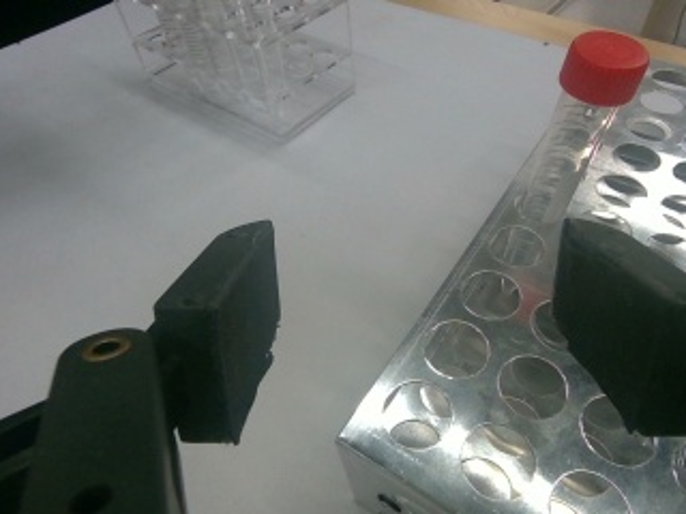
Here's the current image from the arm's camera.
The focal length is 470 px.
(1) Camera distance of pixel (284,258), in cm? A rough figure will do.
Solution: 26cm.
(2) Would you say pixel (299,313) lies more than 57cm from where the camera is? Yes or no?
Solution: No.
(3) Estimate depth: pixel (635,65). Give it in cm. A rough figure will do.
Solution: 11cm.
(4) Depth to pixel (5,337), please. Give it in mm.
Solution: 242mm.
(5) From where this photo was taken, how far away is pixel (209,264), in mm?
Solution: 84mm.
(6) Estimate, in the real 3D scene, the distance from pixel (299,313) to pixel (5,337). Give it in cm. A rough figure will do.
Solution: 14cm.
